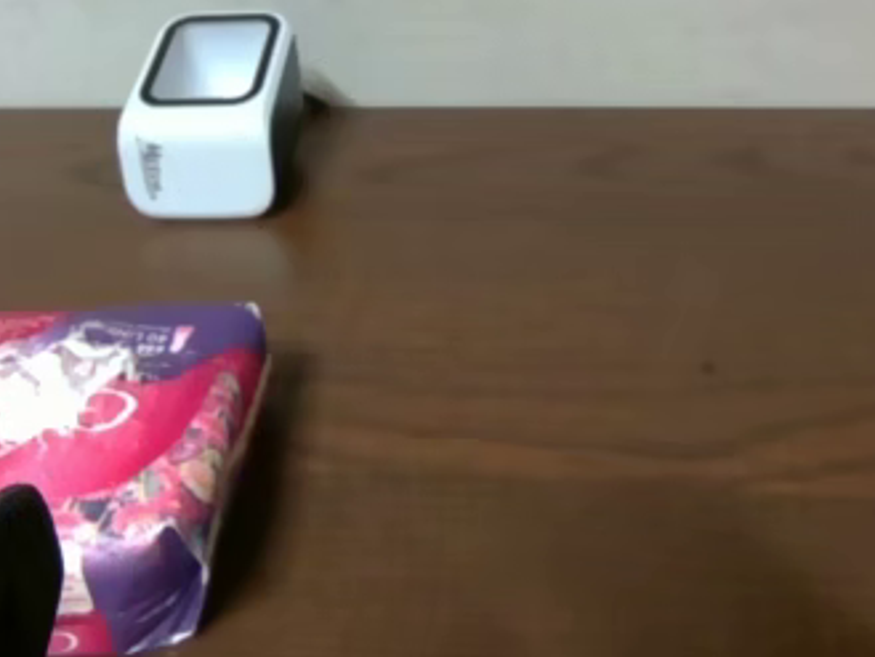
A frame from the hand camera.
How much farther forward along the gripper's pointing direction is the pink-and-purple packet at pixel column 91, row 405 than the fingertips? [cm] Counting only the direction the gripper points, the pink-and-purple packet is ahead of the jaw tips by 16.0 cm.
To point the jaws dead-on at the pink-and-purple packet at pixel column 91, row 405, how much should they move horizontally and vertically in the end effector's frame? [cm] The in-plane displacement from the gripper axis to the pink-and-purple packet at pixel column 91, row 405 amounts to 12.5 cm to the left and 9.7 cm down.
